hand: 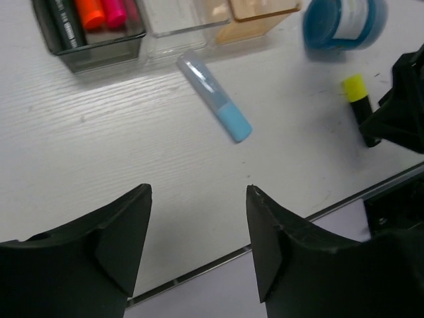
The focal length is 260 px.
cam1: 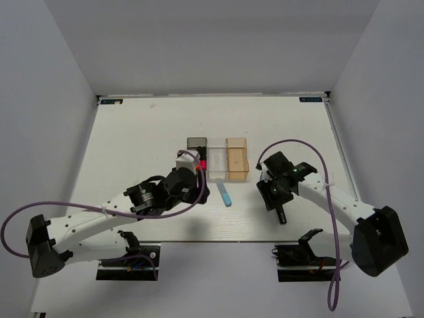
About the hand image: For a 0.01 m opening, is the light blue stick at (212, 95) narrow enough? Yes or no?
no
